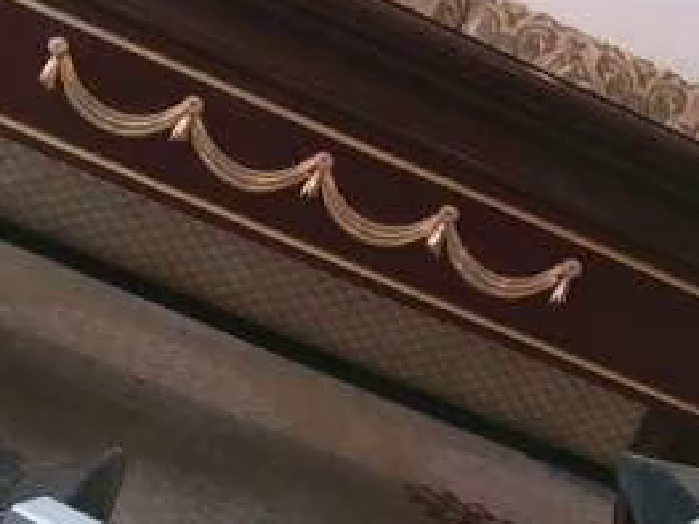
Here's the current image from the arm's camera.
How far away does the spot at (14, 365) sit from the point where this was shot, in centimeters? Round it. 126 centimeters
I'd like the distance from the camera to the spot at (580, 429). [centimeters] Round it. 206 centimeters
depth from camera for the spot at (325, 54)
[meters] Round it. 0.79 meters
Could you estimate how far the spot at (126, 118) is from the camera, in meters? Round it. 0.79 meters
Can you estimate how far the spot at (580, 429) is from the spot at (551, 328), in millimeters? 1275 millimeters
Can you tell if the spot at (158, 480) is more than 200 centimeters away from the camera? no
